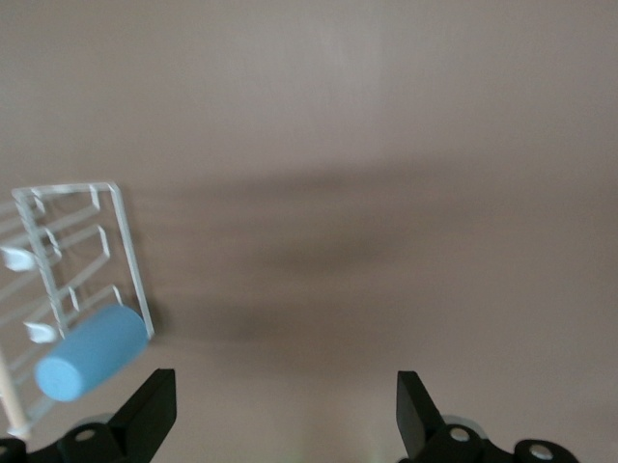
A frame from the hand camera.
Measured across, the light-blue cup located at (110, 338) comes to 7.0 centimetres.
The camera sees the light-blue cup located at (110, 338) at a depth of 44.3 centimetres.
